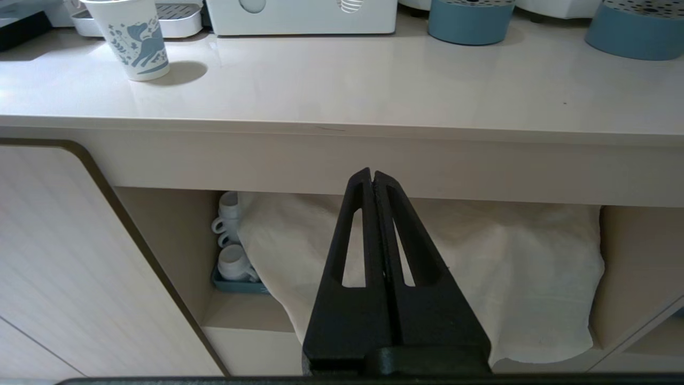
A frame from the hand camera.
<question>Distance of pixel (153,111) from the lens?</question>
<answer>37.6 centimetres.</answer>
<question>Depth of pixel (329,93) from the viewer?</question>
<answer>40.2 centimetres.</answer>
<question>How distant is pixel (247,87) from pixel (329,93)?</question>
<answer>10.1 centimetres.</answer>
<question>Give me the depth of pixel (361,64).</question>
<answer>46.1 centimetres.</answer>
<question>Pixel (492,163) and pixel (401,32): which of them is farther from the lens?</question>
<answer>Pixel (401,32).</answer>
